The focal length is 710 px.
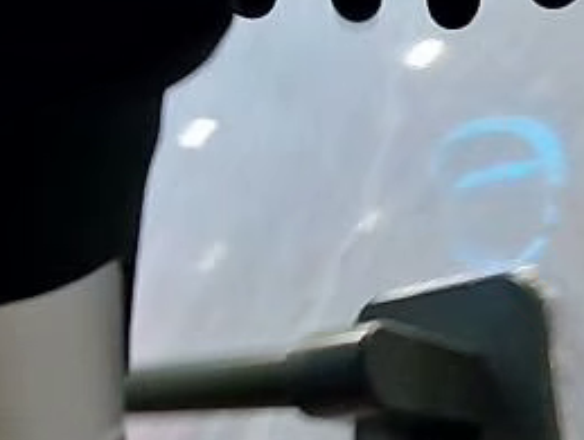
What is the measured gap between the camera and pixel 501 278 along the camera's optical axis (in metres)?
0.28

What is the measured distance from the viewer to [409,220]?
329 mm

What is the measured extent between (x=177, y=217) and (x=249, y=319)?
10.6 centimetres

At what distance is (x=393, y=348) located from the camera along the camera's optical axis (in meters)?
0.23

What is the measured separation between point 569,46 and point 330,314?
0.17m

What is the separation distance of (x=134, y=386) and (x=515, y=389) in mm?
142

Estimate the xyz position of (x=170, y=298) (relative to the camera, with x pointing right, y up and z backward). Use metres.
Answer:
(-0.068, -0.044, -0.423)

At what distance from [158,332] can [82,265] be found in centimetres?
35.9

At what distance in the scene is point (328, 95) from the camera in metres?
0.41

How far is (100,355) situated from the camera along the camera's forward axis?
9.6 cm

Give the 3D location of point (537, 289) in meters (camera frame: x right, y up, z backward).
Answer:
(0.097, -0.028, -0.271)

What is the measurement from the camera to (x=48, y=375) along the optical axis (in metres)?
0.09

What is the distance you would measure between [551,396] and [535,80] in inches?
5.68

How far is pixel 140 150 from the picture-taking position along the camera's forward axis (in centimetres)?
6.7

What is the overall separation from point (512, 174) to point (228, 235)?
0.17 meters

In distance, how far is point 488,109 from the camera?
0.33m

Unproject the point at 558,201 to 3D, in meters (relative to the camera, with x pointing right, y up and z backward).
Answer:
(0.110, 0.007, -0.282)

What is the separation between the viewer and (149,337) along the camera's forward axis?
420 millimetres
